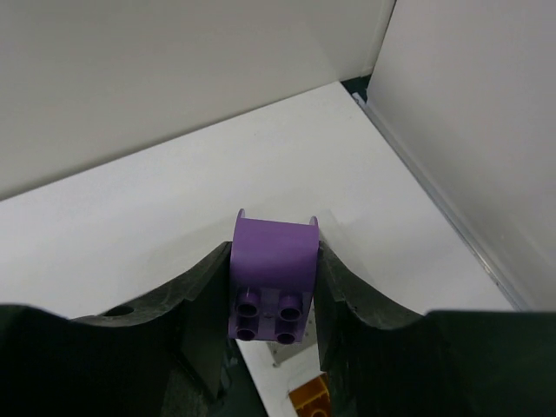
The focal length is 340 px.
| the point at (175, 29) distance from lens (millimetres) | 324 |
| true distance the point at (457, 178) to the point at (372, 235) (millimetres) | 142 |
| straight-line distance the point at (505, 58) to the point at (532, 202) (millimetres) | 150 |
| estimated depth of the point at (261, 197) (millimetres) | 420 |
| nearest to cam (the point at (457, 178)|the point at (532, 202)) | point at (532, 202) |
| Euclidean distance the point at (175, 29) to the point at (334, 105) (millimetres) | 246 |
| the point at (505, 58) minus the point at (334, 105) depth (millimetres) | -175 |
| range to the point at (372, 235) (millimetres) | 407 |
